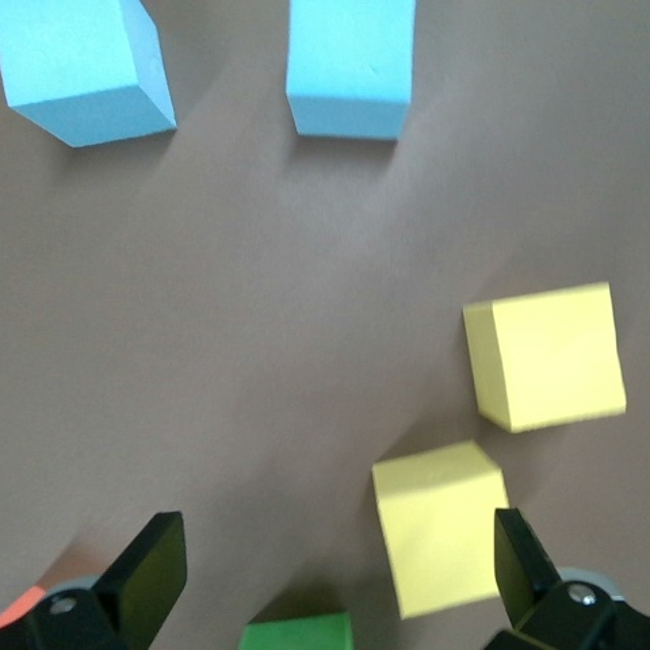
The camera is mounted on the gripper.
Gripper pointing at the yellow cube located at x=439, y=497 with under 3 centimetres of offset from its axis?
no
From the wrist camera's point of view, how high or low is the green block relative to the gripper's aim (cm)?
13.0 down
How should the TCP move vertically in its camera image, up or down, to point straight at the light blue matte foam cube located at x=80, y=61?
up
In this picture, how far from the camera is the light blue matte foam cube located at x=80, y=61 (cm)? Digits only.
24.0
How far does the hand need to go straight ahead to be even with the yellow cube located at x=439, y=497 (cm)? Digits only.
8.7
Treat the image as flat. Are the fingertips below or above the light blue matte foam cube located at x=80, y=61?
below
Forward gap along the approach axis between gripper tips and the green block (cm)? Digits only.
12.6
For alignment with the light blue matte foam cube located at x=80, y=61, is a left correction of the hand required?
yes
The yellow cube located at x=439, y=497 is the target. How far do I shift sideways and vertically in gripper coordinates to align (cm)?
4.3 right and 3.3 down
